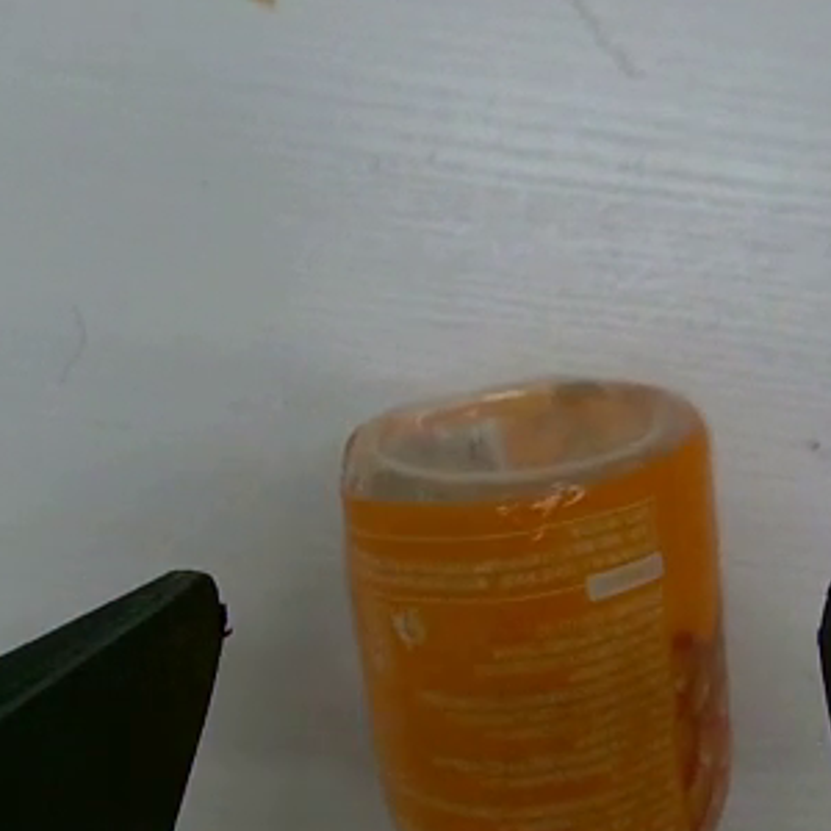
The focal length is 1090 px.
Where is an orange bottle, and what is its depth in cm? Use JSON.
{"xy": [541, 691], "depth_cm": 15.9}
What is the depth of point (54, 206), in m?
0.218
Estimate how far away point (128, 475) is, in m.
0.222
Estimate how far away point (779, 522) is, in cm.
22.9
